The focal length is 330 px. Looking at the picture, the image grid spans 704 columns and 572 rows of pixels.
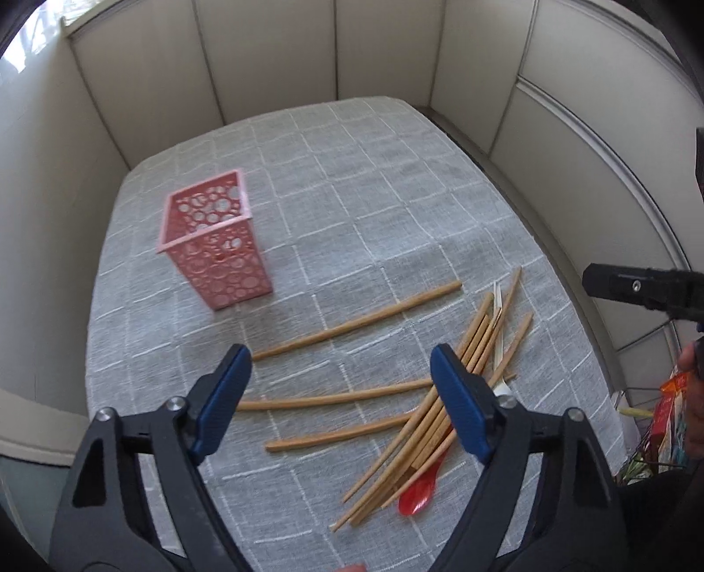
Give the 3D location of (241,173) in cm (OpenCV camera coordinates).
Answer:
(-8.3, -8.9, 21.1)

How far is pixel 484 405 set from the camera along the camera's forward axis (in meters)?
0.063

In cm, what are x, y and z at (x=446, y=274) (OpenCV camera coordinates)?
(10.8, -0.4, 26.2)

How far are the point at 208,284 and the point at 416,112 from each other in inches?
18.11

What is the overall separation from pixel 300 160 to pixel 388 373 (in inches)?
11.69

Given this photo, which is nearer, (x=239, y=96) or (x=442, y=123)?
(x=239, y=96)

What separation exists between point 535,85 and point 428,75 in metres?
0.463

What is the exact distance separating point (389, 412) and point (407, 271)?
0.134m

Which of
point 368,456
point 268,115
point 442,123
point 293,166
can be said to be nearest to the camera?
point 368,456

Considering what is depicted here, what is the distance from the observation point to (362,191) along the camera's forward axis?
32.5 cm

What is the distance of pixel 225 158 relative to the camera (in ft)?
1.205

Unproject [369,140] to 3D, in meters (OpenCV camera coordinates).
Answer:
(0.046, -0.209, 0.379)

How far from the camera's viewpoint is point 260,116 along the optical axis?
0.416m

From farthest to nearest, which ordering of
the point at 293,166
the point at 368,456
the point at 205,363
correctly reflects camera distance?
the point at 293,166 → the point at 205,363 → the point at 368,456

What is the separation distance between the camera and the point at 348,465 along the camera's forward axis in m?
0.180

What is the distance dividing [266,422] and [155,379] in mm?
119

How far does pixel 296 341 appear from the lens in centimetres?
22.9

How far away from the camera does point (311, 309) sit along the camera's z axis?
9.64 inches

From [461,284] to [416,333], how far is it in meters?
0.071

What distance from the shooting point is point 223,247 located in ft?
0.628

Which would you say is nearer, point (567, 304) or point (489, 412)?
point (489, 412)

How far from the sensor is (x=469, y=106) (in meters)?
0.710

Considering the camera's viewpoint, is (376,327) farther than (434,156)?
No
